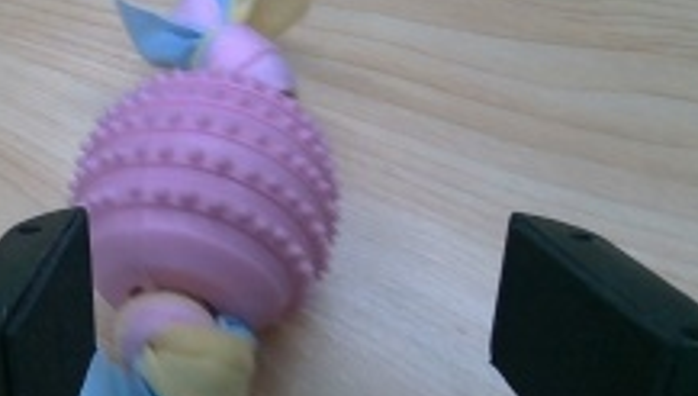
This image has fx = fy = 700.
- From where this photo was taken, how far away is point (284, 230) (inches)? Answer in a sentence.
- In camera coordinates, point (284, 230) has a depth of 5.1 inches.
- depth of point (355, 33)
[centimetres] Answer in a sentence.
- From the lens, point (355, 33) is about 21.5 centimetres away.
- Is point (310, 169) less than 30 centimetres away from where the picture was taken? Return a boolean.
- true
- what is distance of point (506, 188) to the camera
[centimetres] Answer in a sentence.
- Point (506, 188) lies at roughly 19.1 centimetres from the camera.
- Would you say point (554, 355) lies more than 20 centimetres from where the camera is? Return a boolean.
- false
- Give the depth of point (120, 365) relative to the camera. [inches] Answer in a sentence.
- Along the camera's viewing axis, point (120, 365) is 4.7 inches out.
